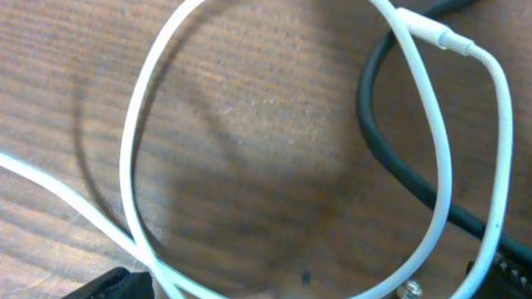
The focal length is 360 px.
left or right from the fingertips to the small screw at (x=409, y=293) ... right
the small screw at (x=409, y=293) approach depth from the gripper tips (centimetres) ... 1.5
